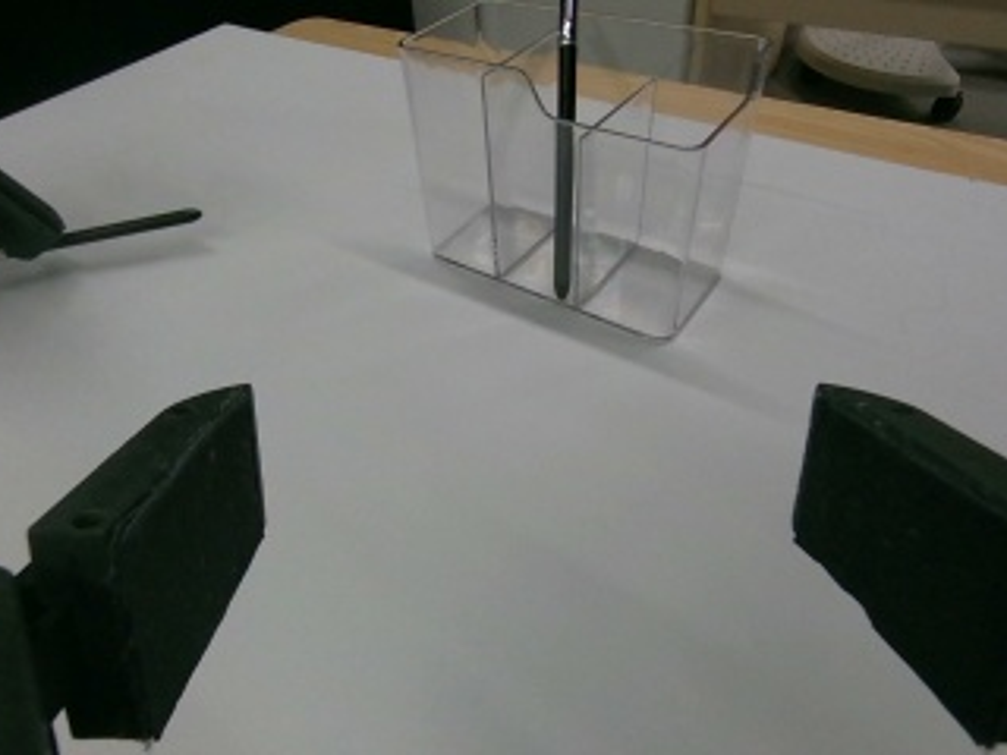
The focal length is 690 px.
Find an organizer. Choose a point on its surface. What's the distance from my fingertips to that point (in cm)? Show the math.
Where the fingertips would meet: pixel (521, 429), depth: about 11.2 cm
Organizer: pixel (671, 80), depth: about 26.3 cm
Forward = object depth - fingertip depth = 26.3 - 11.2 = 15.1 cm
Right of the fingertips: about 7.1 cm
Down from the fingertips: about -12.4 cm
Total distance = sqrt(forward^2 + right^2 + down^2) = sqrt(15.1^2 + 7.1^2 + (-12.4)^2) = 20.8 cm
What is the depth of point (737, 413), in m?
0.249
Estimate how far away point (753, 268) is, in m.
0.306
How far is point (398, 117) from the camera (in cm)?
45.2
